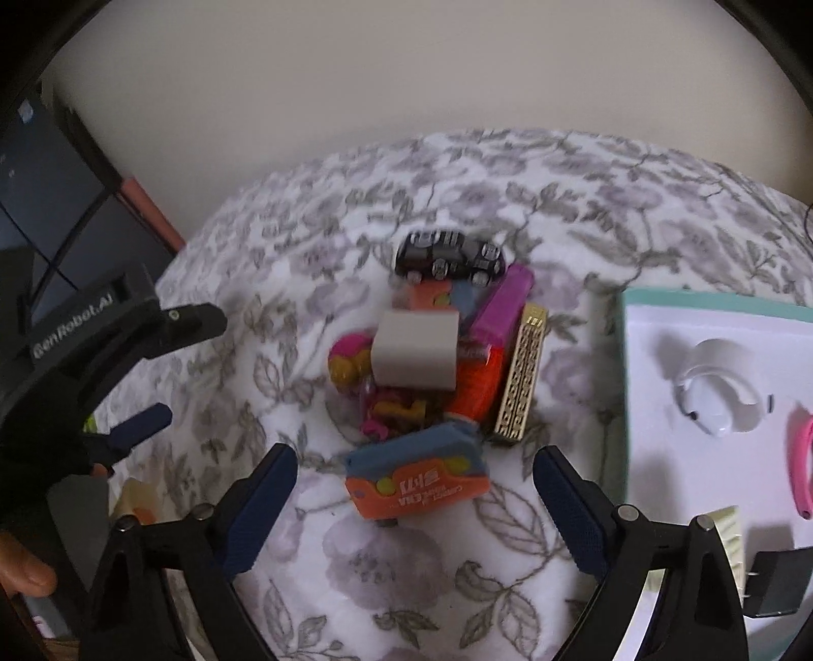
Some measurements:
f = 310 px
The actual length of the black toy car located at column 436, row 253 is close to 0.071 m.
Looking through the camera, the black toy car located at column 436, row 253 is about 0.189 m away.
